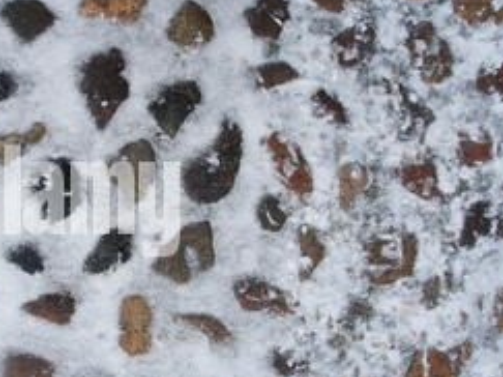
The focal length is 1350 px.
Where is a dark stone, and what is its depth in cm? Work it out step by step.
Location: (216, 168)
Edge pixels: (195, 201), (239, 129)
Apparent span = sqrt((239 - 195)^2 + (201 - 129)^2) = 84 px
Real span ≈ 13.0 cm
Depth = focal length * real span / apparent span = 1350 * 13.0 / 84 = 208.9 cm
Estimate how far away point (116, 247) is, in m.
2.07
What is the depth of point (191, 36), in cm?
206.0
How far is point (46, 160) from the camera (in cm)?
204.7
